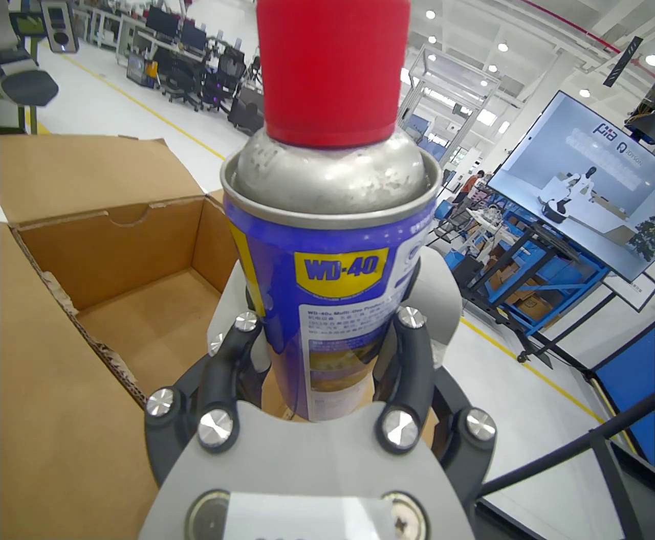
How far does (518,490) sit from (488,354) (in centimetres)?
104.7

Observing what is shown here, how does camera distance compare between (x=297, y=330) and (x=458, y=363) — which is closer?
(x=297, y=330)

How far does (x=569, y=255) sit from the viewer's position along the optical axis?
187.3cm

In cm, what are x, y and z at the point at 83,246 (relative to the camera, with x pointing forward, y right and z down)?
(27.0, -27.0, -1.6)

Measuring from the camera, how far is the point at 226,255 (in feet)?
1.330

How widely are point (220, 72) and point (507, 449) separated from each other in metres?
5.261

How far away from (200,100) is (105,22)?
80.76 inches

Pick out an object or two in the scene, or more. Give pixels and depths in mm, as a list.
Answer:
- printed label [340,277]: 65 mm
- spray can [327,174]: 57 mm

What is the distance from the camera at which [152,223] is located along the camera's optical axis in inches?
13.05

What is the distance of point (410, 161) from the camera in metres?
0.065

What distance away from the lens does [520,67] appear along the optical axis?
392.7 centimetres

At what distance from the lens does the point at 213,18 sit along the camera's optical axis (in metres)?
4.477

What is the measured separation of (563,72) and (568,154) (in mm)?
2825

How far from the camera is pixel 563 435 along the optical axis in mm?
1531

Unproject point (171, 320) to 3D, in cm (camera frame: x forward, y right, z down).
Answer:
(36.5, -22.0, 9.1)

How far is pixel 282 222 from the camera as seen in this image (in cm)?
5.8

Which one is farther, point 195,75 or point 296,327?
point 195,75
